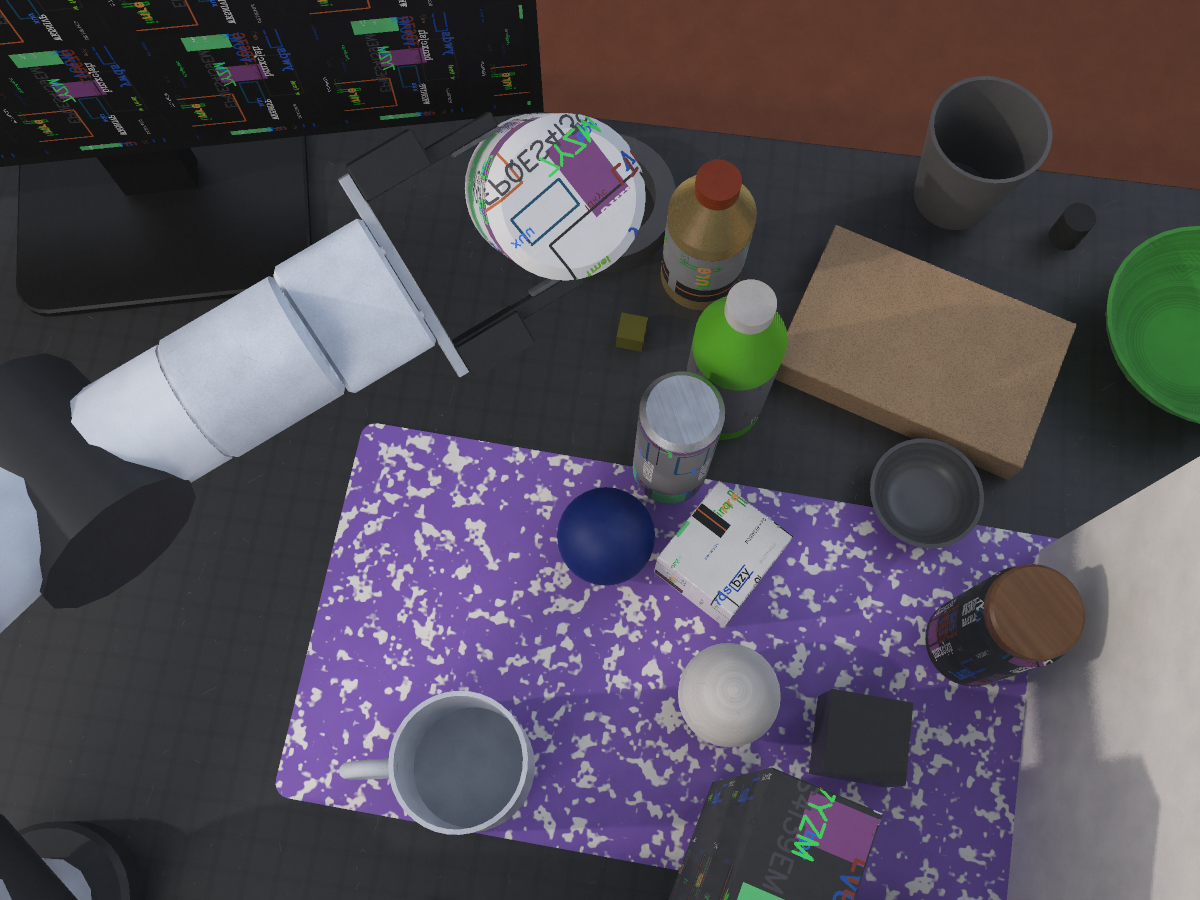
How far does the camera sit from the bowl @ (927,493), in centimetres? Digits only.
84.6
Tell me how far into the scene the cup @ (982,146) sits, measured from the camera. Answer in centimetres. Digits only.
90.2
How far into the scene is the ball @ (729,695), counting from the camera, in centimetres? Digits only.
74.3
In this picture, how far from the camera is the cap @ (1072,226), in centimetres? Digits only.
88.0
Find the distance between point (859,331) and the camera. Answer in centimetres. Digits only.
85.4
distance from camera to point (162,314), in centimetres? Digits only.
88.9
Point (65,392) vs point (686,893): is the first one nearer the camera? True or false?
True
